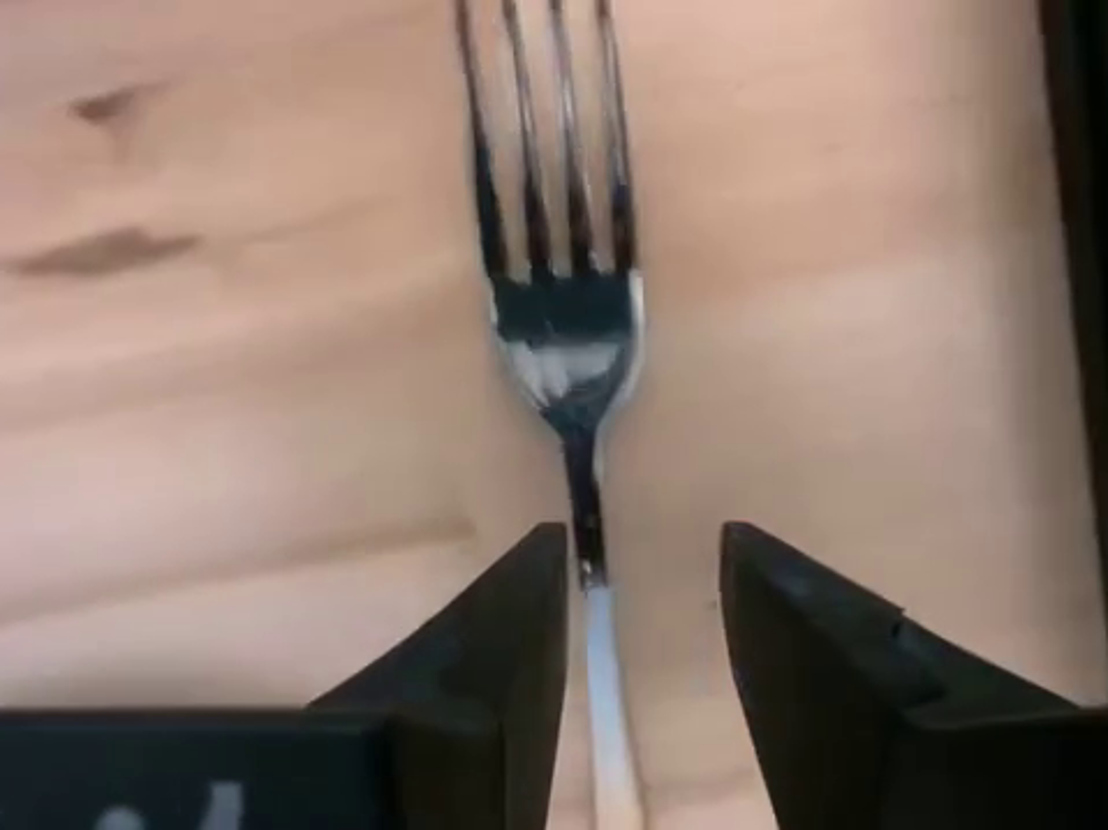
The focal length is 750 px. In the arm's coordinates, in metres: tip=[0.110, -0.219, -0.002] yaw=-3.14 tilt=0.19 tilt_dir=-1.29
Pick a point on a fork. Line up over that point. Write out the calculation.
Fork: pixel (558, 301)
Where the gripper would land: (651, 525)
Offset right in the image ≈ -0.015 m
Offset up in the image ≈ 0.035 m
Image right, in the arm's axes = (cos(yaw), sin(yaw)) = (cos(-3.14), sin(-3.14)) = (-1.000, -0.002)
Image up, in the arm's axes = (-sin(yaw), cos(yaw)) = (0.002, -1.000)
Move = offset right × image right + offset up × image up = -0.015 × (-1.000, -0.002) + 0.035 × (0.002, -1.000) = (0.015, -0.035) m
Target = tip + move = (0.110, -0.219) + (0.015, -0.035) = (0.125, -0.254) m
Distance to move = √(0.015² + (-0.035)²) = 0.038 m
Lined up before moving (within 0.02 m)? 0.038 ≥ 0.02, so no
